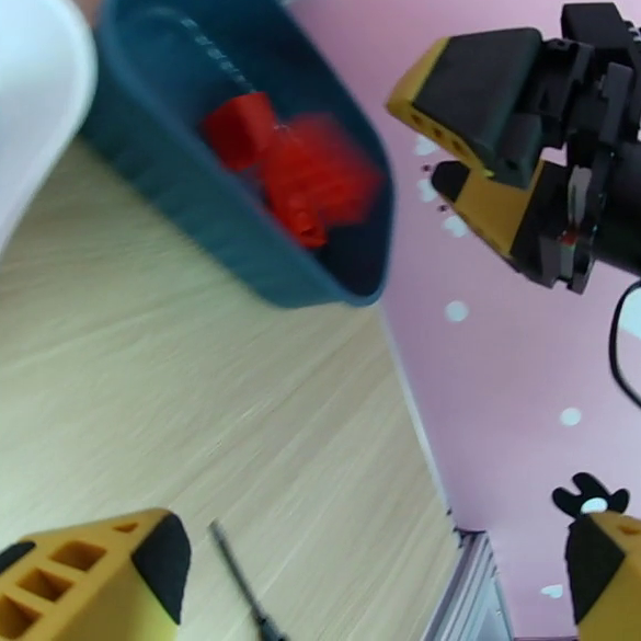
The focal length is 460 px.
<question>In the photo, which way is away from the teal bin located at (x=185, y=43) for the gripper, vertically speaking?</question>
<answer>down</answer>
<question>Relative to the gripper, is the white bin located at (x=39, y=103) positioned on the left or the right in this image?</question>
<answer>left</answer>
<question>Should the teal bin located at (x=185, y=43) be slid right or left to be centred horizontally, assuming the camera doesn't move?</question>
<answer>right</answer>
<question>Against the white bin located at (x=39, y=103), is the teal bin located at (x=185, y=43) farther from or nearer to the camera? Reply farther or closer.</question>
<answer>farther</answer>
